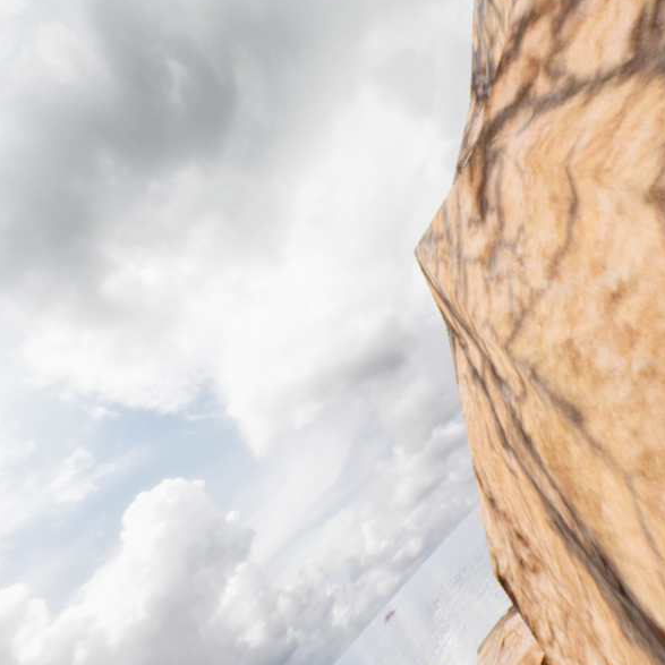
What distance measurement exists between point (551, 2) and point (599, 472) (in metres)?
2.86

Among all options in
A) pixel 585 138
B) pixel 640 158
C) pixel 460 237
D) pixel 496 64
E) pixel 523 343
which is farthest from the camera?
pixel 496 64

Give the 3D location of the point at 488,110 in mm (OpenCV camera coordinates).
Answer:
(1272, -1753, 2861)

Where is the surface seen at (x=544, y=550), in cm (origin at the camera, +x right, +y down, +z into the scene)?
(263, 264, 446)

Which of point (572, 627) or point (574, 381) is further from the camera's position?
point (572, 627)

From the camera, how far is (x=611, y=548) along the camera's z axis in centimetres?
255

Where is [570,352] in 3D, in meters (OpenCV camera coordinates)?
(1.51, 0.13, 2.28)

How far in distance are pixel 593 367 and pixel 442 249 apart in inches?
99.9

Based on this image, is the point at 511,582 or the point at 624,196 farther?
the point at 511,582

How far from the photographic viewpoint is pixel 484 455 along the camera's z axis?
228 inches

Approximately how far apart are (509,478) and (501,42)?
18.8 ft

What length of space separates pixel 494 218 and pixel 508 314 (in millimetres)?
794

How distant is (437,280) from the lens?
4.72 m

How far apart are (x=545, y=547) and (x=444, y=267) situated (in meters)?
3.53

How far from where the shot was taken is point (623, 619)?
2858 millimetres

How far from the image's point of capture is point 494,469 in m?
5.44

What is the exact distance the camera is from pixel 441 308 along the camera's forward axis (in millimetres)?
6273

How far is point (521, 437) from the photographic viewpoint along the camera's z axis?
3.55 m

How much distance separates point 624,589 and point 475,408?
123 inches

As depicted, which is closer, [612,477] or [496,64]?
[612,477]

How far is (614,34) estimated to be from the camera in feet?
6.07

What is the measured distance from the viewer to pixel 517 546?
18.9 ft

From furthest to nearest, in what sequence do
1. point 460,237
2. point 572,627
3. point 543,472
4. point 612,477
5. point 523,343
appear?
1. point 572,627
2. point 460,237
3. point 543,472
4. point 523,343
5. point 612,477
